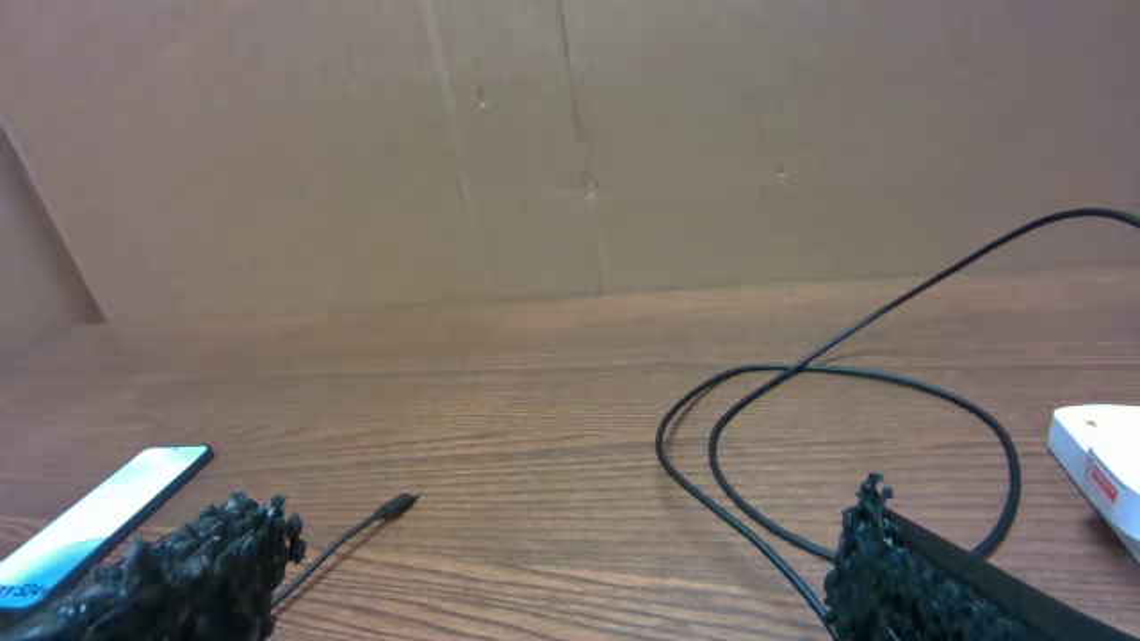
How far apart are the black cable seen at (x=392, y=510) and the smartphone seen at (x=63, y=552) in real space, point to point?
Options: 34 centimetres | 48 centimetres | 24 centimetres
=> 24 centimetres
